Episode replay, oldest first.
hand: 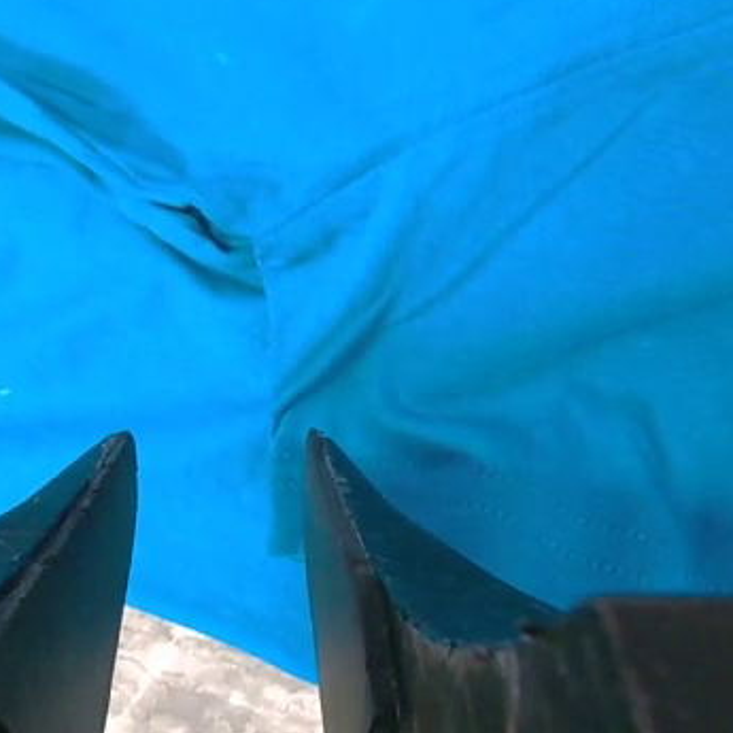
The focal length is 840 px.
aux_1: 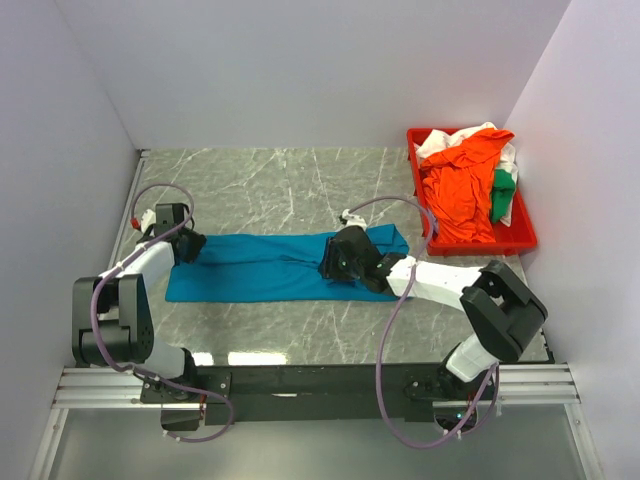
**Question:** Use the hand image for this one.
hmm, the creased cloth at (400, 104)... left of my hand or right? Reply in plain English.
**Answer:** With the gripper as reference, the creased cloth at (400, 104) sits to the right.

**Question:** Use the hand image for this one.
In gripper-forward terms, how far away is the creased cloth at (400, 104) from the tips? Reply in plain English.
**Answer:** Moving straight along its axis, the tool tip reaches the level of the creased cloth at (400, 104) after 71 millimetres.

